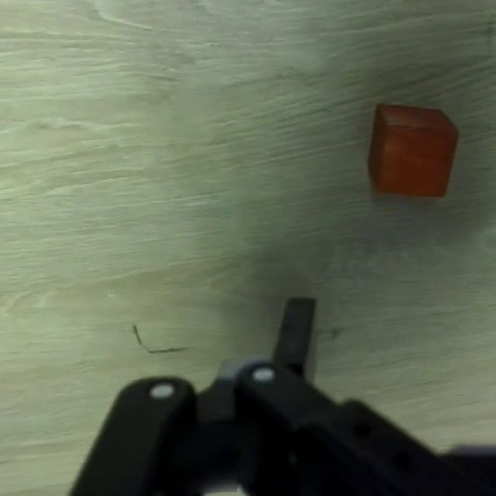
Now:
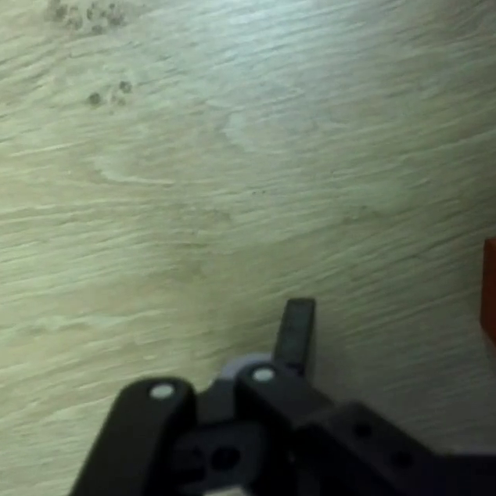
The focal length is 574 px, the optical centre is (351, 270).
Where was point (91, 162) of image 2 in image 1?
[91, 3]
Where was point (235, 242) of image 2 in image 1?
[195, 80]
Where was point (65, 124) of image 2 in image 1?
out of view
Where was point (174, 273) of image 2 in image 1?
[148, 97]
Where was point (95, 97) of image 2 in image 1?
out of view
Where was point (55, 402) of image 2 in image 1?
[55, 181]
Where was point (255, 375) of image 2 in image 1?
on the gripper
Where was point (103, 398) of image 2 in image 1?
[90, 183]
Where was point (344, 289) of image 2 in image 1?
[272, 127]
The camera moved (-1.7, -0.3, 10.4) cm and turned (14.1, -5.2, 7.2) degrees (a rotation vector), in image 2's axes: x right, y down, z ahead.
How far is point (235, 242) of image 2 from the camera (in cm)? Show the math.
Same point in image 1: (195, 80)
Lens distortion: small
With the camera's turn undone = (195, 80) rotated by (-14.1, 5.2, -7.2) degrees = (243, 246)
Shift in x = 243 - 235 = 8 px, too small to triangulate
Estimated depth: about 22.2 cm
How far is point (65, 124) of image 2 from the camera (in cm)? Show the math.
Same point in image 1: out of view, so can't triangulate
Estimated depth: about 20.5 cm
